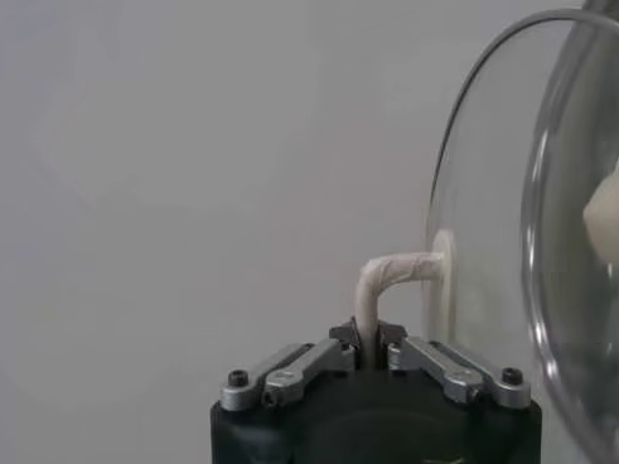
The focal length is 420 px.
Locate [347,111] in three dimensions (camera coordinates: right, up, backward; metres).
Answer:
(0.045, 0.140, -0.481)

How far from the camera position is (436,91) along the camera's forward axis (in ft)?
1.556

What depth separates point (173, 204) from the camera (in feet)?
1.640

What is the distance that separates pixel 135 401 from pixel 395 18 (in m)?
0.546

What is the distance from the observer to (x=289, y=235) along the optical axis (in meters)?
0.490

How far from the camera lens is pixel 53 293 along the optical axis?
0.514 m

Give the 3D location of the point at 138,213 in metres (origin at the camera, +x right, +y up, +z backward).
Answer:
(-0.201, 0.021, -0.503)

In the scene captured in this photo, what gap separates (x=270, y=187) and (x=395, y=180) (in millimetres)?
146

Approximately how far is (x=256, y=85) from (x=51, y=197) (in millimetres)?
277

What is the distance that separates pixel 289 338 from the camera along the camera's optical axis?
49.5 centimetres

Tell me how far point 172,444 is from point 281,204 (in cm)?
31.8

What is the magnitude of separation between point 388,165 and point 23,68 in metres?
0.443

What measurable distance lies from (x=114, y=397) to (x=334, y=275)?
30.1 centimetres

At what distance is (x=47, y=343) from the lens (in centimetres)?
51.6

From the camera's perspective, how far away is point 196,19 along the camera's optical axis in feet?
1.611

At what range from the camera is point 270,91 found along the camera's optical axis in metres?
0.487

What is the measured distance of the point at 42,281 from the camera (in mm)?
515

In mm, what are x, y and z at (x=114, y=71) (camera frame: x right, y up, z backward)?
(-227, 187, -500)
